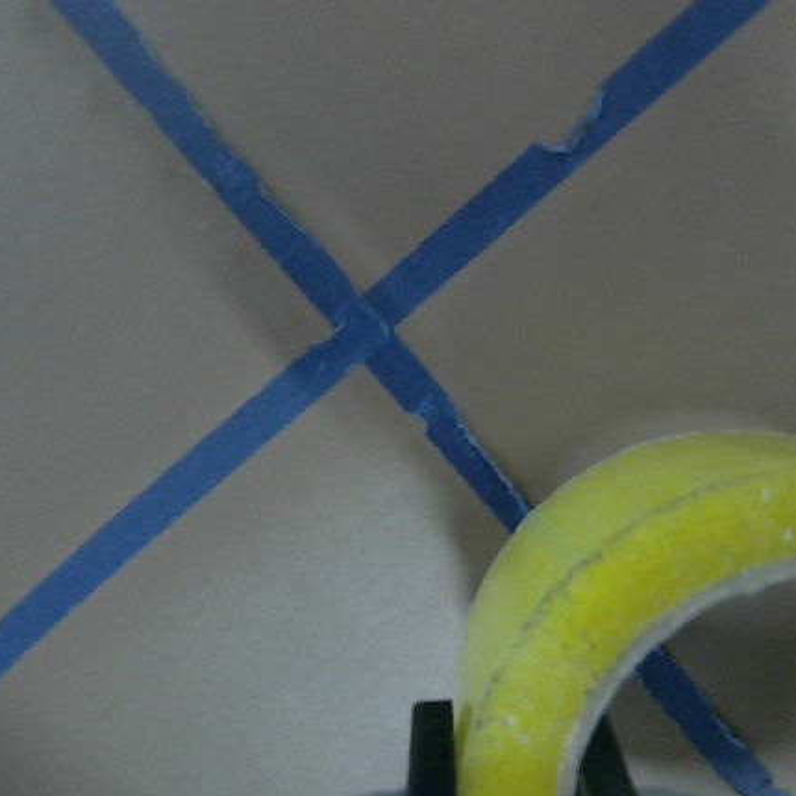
The sideways and vertical offset from the gripper's axis to the tape at (680, 526) is 0.9 inches right and 1.9 inches up.
